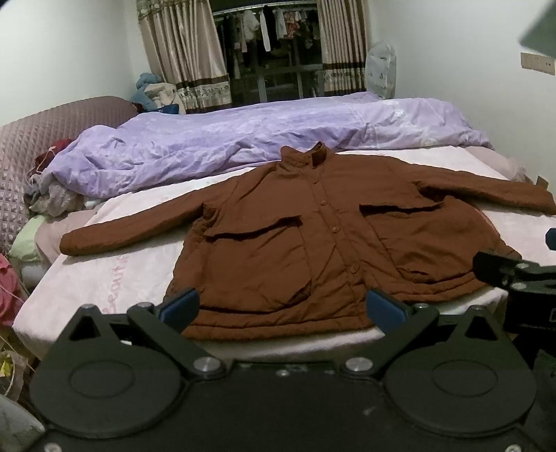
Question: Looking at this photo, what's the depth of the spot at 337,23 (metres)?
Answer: 2.169

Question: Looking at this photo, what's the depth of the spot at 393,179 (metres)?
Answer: 0.446

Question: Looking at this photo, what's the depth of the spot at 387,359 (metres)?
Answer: 0.060

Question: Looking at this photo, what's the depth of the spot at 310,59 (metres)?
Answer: 3.144

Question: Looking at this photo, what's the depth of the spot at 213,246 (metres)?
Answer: 0.379

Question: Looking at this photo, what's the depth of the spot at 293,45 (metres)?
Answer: 2.919

